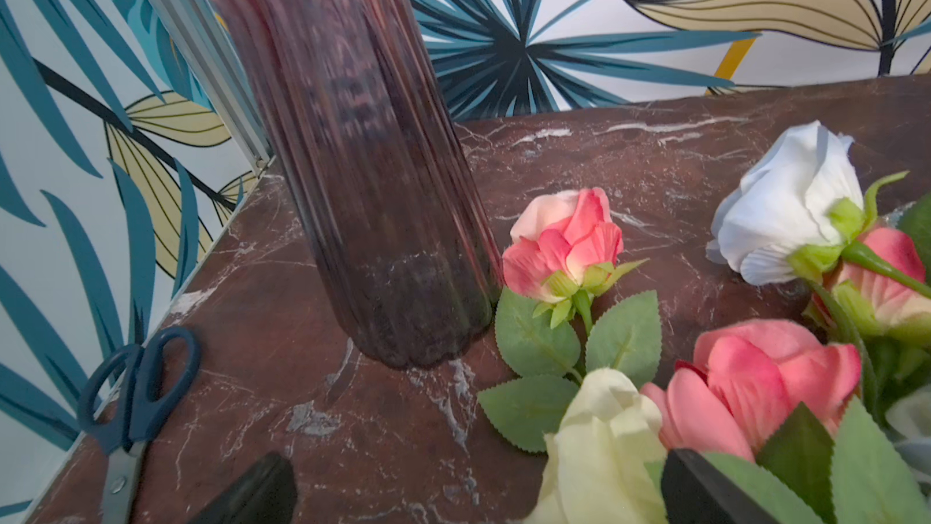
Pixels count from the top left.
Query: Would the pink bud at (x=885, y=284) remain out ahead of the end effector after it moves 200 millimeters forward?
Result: no
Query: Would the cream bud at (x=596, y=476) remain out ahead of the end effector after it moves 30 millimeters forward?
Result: no
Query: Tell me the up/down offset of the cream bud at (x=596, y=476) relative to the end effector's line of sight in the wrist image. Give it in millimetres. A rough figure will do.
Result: down by 24
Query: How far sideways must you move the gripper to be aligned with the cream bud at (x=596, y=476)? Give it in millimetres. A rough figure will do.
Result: right by 36
